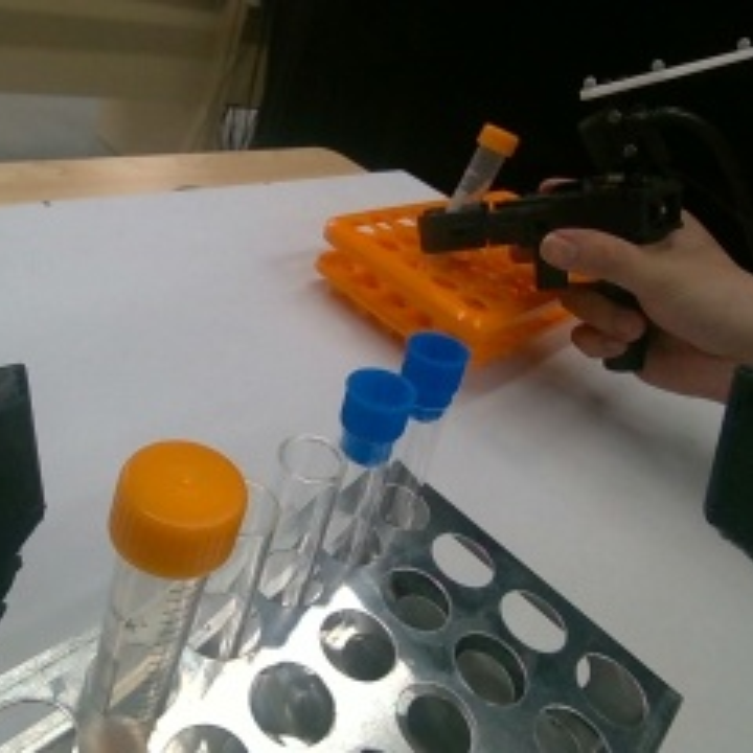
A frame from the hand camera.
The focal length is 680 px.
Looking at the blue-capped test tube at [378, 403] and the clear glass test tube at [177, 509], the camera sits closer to the clear glass test tube.
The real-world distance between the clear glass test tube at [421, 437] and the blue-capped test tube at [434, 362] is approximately 1.0 in.
